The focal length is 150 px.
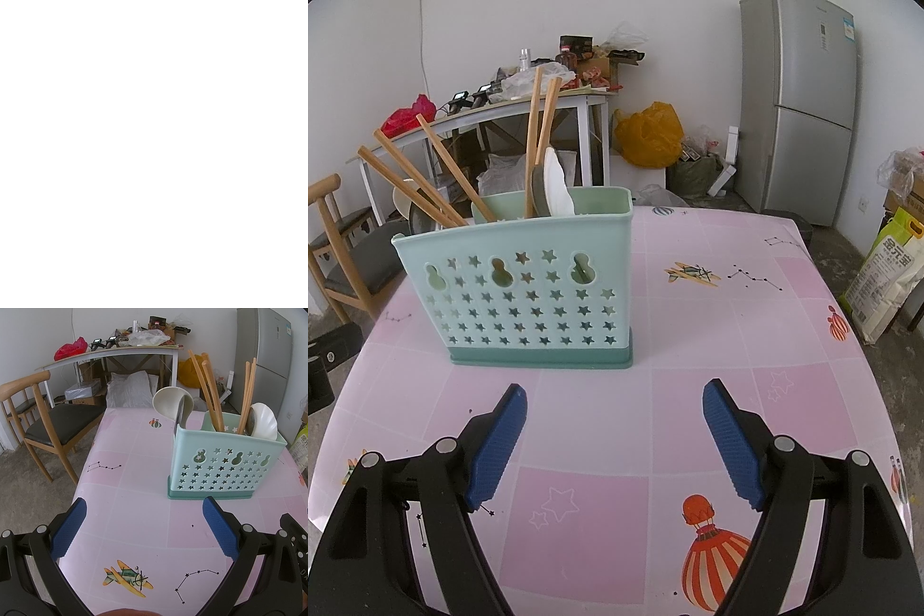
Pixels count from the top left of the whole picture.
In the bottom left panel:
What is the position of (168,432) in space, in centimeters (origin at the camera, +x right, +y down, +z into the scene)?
(4.2, -8.3, 40.7)

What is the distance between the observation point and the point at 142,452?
344 mm

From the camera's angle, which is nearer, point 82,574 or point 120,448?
point 82,574

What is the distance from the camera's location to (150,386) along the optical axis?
1389 millimetres

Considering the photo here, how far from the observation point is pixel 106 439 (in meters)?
0.38

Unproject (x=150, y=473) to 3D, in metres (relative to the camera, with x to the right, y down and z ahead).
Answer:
(-0.008, 0.024, 0.297)

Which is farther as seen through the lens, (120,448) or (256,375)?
(256,375)

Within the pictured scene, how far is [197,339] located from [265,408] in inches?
81.52

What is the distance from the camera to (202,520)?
0.742 feet

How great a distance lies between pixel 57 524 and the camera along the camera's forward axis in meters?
0.07

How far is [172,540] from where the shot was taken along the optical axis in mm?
202

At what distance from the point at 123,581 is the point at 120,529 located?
0.09 metres

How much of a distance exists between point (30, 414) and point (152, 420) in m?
1.63

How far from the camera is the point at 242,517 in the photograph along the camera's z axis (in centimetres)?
22.4

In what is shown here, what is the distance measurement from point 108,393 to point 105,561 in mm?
1355

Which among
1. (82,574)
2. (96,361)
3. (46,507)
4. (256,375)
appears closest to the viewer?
(82,574)

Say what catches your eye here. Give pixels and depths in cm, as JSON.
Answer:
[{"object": "table", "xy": [139, 521], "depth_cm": 22.4}, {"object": "mint-green utensil holder", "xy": [227, 459], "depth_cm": 18.7}]

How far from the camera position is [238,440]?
16.1 cm
